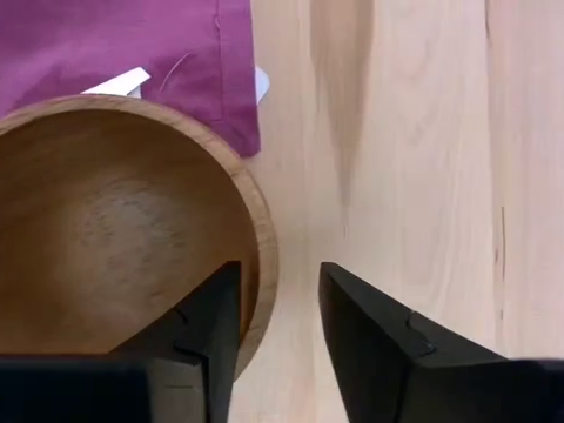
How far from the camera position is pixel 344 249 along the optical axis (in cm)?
17.0

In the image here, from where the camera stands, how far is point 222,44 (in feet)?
0.48

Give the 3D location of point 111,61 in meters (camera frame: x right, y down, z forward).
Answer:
(-0.064, -0.057, 0.138)

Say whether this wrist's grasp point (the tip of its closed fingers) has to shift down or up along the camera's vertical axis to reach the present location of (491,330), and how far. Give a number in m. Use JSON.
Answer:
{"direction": "down", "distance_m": 0.037}

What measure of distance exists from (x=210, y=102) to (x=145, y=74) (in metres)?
0.03

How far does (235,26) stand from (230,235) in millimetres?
83

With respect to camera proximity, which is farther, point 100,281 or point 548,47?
point 548,47

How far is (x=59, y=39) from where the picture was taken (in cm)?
13.6

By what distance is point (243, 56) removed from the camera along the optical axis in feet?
0.48

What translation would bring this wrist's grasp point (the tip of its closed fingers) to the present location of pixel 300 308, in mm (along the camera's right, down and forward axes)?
(6, 22, 56)

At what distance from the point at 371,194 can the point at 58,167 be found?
0.406ft

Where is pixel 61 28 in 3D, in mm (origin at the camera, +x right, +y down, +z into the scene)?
(-83, -69, 136)

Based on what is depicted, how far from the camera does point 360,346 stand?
77 mm

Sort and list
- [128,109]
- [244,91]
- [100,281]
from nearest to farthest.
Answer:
1. [128,109]
2. [100,281]
3. [244,91]

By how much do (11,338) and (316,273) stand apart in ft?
0.37

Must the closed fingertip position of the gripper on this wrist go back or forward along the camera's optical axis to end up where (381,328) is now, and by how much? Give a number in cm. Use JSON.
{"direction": "back", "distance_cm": 4.1}

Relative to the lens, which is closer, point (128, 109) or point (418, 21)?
point (128, 109)

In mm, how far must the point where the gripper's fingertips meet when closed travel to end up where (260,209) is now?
24

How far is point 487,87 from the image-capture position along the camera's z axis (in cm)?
18.3

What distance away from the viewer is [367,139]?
170 millimetres

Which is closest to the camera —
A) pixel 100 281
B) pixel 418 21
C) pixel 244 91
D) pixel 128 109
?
pixel 128 109

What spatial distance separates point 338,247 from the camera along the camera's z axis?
16.9 centimetres

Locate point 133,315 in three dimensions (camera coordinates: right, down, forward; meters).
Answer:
(-0.052, 0.036, 0.128)

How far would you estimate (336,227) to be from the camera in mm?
168

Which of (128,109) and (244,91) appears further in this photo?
(244,91)

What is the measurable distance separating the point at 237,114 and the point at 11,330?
107 millimetres
